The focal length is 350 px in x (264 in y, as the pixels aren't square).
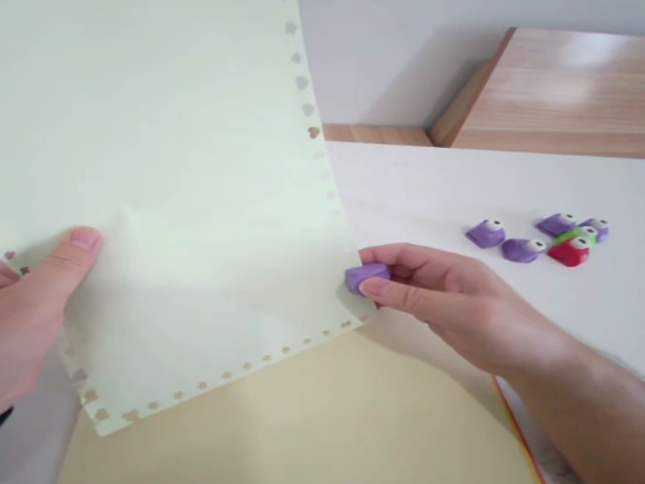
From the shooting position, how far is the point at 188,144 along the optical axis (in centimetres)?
19.3

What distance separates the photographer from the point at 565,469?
256 mm

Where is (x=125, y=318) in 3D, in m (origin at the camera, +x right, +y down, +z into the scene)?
(-0.120, 0.062, 0.193)

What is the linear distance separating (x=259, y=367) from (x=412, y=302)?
0.388 ft

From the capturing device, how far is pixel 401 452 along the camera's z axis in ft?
0.792

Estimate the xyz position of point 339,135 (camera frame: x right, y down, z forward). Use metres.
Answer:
(0.040, -0.389, 0.999)

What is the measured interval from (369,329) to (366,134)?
0.905 meters

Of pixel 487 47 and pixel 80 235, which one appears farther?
pixel 487 47

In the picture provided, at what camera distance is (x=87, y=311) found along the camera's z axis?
0.185 m

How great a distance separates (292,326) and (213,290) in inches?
2.69

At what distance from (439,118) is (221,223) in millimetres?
1026

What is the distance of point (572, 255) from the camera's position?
39.5cm

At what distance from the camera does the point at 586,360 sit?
0.212 metres

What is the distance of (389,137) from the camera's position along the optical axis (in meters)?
1.068

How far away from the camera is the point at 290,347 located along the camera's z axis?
0.800ft

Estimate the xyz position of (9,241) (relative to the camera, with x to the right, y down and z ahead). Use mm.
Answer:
(-168, 0, 163)

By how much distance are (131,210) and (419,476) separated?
0.290m

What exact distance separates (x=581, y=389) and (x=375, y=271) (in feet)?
0.453

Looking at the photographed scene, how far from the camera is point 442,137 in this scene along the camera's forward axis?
3.407ft
